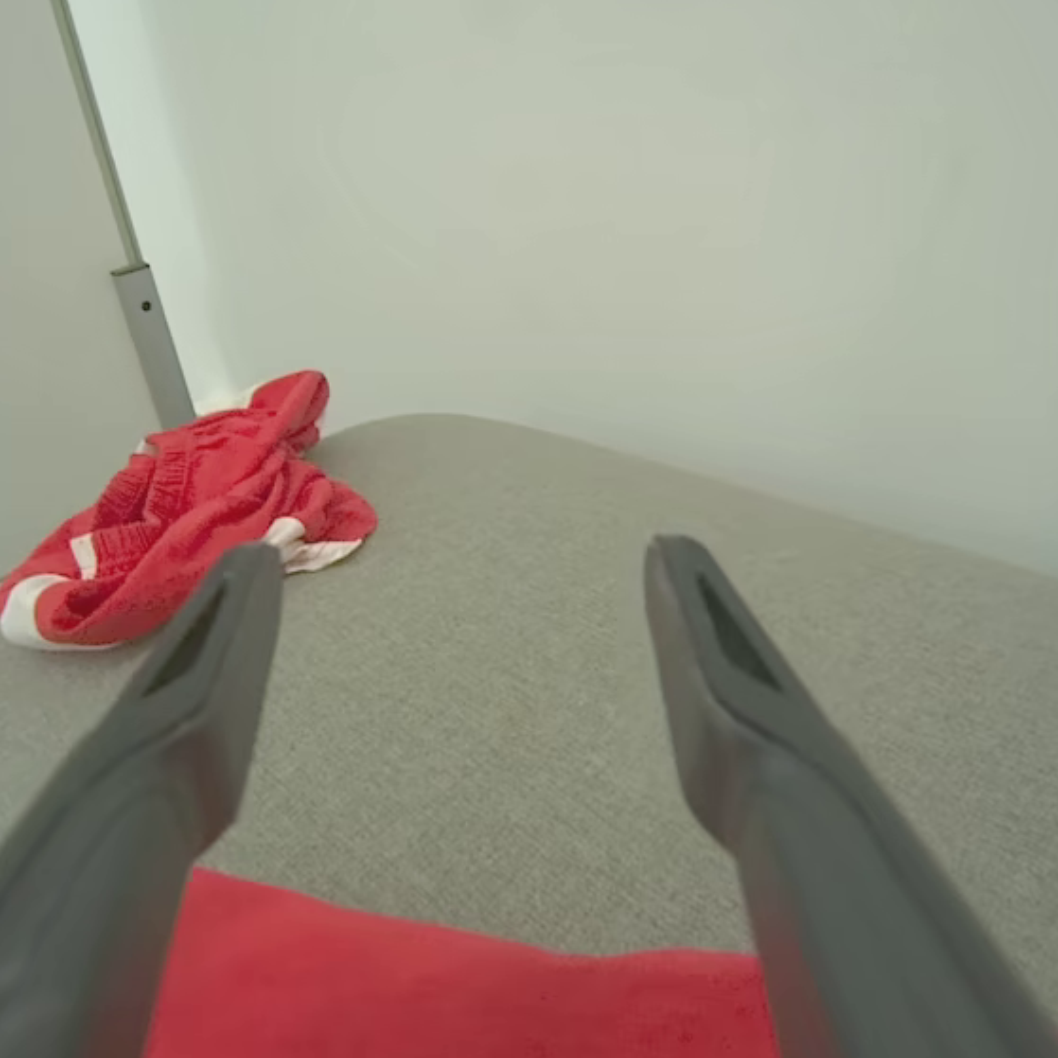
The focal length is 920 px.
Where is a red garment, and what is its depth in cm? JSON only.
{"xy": [214, 489], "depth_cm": 47.2}
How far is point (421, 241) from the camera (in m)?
0.820
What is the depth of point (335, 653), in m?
0.375
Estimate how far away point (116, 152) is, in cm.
102.5
